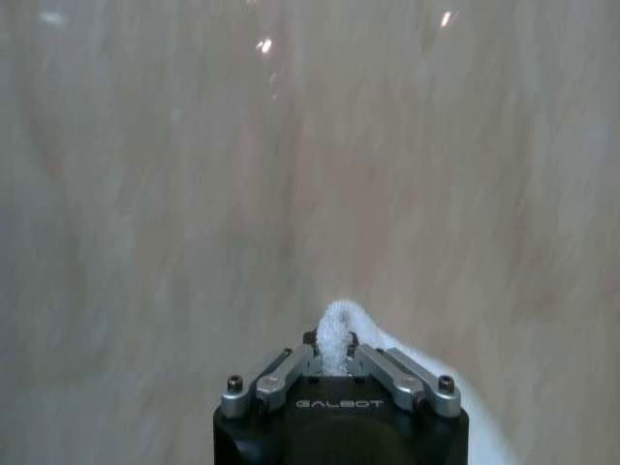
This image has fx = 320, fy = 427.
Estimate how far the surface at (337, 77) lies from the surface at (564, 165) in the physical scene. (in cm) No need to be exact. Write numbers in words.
Eighteen centimetres
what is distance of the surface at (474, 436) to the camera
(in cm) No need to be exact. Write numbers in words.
Twenty-five centimetres
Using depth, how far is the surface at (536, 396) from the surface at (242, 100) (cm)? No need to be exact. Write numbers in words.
Twenty-nine centimetres
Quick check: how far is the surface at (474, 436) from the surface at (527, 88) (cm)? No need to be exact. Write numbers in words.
Twenty centimetres
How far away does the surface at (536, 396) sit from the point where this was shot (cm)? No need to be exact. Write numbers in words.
Twenty-five centimetres
